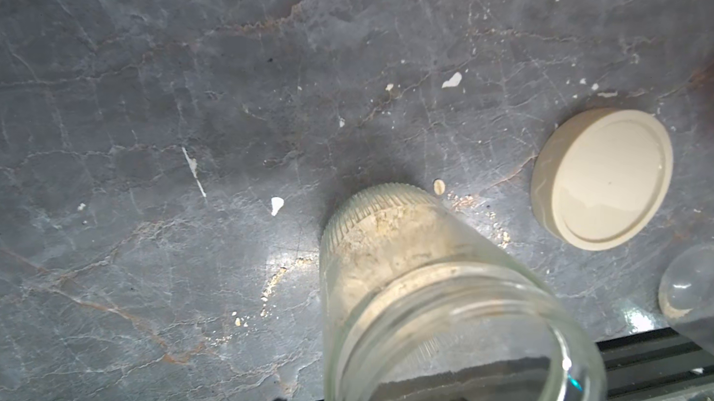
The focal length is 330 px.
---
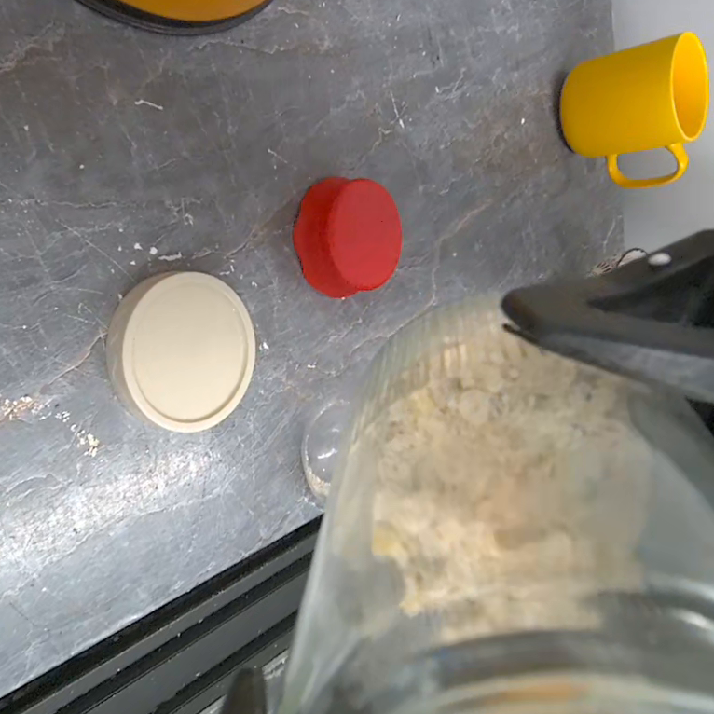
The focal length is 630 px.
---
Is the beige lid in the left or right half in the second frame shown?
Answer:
left
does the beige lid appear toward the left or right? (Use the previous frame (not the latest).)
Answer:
right
